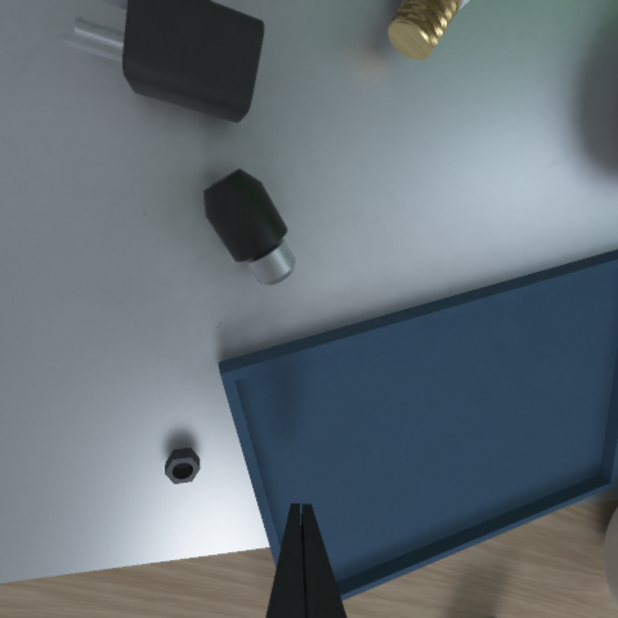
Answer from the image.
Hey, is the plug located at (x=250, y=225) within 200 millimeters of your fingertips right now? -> yes
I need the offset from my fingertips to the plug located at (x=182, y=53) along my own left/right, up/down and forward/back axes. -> 32 millimeters left / 164 millimeters up / 42 millimeters back
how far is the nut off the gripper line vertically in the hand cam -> 18 millimeters up
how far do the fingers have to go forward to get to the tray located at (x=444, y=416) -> 36 millimeters
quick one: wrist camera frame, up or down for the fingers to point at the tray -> up
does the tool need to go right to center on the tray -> yes
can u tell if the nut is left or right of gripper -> left
